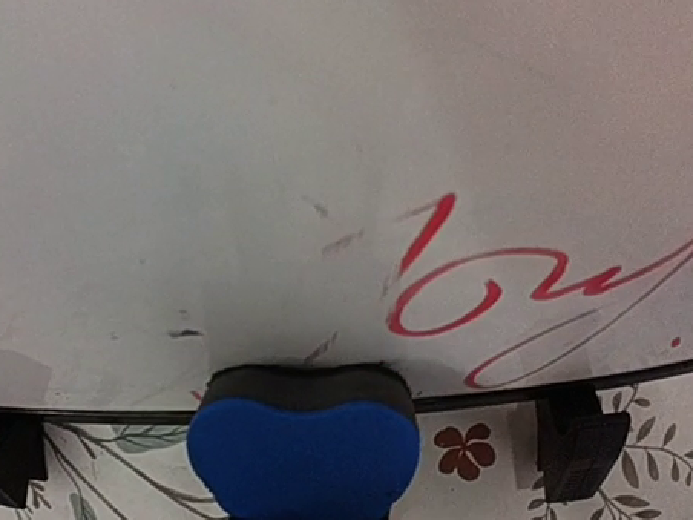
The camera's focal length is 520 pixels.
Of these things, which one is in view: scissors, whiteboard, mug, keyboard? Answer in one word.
Whiteboard

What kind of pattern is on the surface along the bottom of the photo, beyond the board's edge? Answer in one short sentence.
It has a pattern of leaves, stems and a flower on a pale background.

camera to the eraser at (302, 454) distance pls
7.8 centimeters

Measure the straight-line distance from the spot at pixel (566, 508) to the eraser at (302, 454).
9.5 centimeters

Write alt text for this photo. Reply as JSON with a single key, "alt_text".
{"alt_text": "A blue and black eraser at the edge of a whiteboard with red handwriting on it, above a leafy floral surface."}

